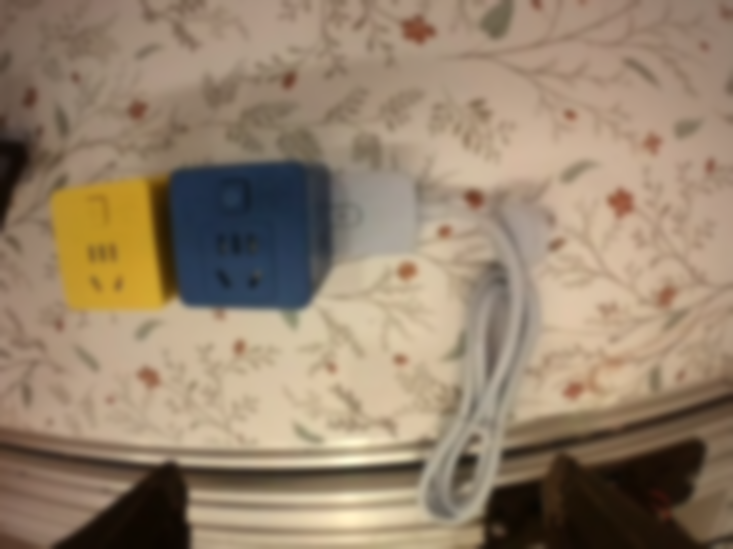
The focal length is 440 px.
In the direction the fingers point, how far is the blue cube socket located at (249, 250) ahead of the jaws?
I'd say 94 millimetres.
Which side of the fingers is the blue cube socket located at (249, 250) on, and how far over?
From here, 44 millimetres to the left.
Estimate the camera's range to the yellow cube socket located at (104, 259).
Close to 176 millimetres.
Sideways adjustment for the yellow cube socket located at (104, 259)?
Something like 116 millimetres to the left.
